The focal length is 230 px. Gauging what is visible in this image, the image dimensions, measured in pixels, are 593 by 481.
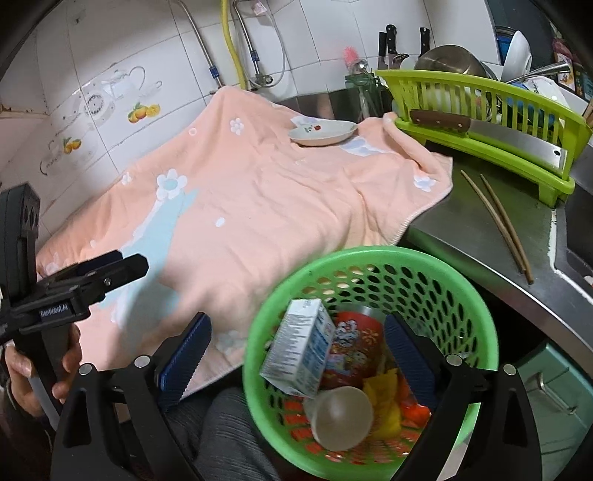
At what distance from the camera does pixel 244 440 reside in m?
0.236

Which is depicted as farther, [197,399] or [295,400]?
[197,399]

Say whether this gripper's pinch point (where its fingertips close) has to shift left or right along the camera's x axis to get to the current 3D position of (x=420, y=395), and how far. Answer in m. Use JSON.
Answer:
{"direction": "right", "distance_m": 0.047}

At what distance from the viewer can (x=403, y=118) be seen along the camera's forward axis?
37.2 centimetres

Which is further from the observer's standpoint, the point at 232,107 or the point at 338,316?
the point at 232,107

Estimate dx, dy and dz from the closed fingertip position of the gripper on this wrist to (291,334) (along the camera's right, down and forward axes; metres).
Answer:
(-0.006, 0.055, 0.112)

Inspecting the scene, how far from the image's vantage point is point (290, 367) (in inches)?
8.16

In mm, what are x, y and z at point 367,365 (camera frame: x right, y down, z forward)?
(91, 144, 256)

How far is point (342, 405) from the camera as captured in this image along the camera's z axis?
191mm

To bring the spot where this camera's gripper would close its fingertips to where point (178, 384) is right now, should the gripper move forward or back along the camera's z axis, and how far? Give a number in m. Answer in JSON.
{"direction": "back", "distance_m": 0.059}

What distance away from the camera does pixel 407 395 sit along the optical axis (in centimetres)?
20.0

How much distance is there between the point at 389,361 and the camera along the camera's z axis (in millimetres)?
277

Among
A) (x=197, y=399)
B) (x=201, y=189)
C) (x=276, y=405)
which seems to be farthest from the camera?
(x=201, y=189)

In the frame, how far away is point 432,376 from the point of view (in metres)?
0.061

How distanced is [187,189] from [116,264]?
0.486 metres

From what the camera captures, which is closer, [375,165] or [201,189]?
[375,165]

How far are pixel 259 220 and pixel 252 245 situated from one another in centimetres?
5.3

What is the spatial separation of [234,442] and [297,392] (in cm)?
14.4

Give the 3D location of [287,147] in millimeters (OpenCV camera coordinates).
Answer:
(-21, -255, 518)

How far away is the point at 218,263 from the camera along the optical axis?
288 mm

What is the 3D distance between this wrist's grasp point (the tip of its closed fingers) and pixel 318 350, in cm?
15.0

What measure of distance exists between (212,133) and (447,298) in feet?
2.122

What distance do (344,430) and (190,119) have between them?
774 mm

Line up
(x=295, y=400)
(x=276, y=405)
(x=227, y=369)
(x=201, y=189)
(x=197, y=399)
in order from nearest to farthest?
(x=276, y=405)
(x=295, y=400)
(x=227, y=369)
(x=197, y=399)
(x=201, y=189)

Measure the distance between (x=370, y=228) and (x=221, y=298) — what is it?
0.211 m

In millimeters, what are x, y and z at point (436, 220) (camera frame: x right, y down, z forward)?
(178, -40, 249)

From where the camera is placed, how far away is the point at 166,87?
0.447 metres
